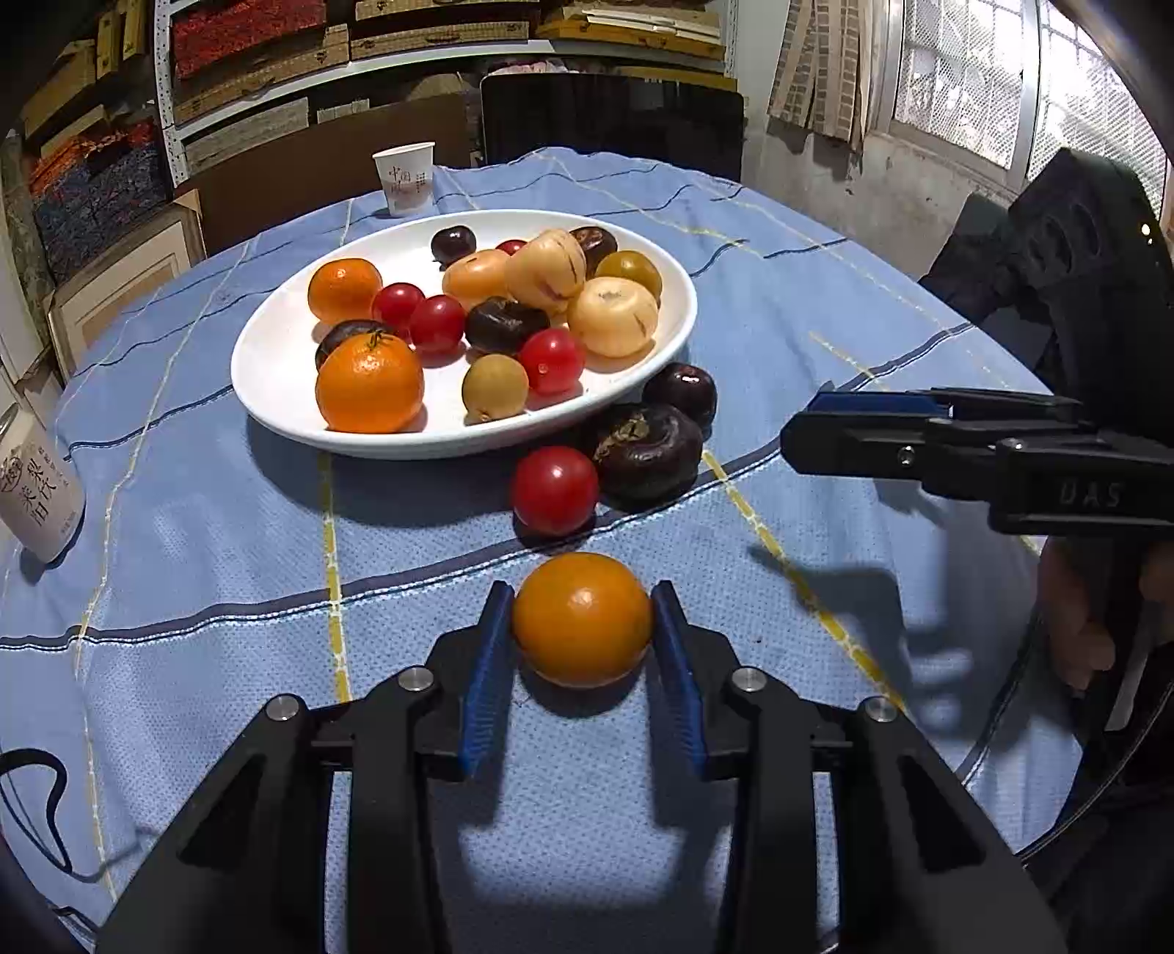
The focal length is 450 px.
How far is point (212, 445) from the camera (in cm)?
18.7
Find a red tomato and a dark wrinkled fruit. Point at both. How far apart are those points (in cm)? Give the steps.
Red tomato: at (555, 489), depth ≈ 14.4 cm
Dark wrinkled fruit: at (646, 452), depth ≈ 16.1 cm
Offset across the image ≈ 3.5 cm
Depth offset = 16.1 − 14.4 = 1.7 cm
Straight-line distance = √(offset across the image² + depth offset²) = √(3.5² + 1.7²) = 3.9 cm
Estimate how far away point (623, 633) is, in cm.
10.7
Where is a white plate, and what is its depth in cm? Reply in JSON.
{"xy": [293, 344], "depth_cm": 22.0}
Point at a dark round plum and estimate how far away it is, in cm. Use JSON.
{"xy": [682, 392], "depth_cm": 18.0}
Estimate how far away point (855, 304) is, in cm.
29.6
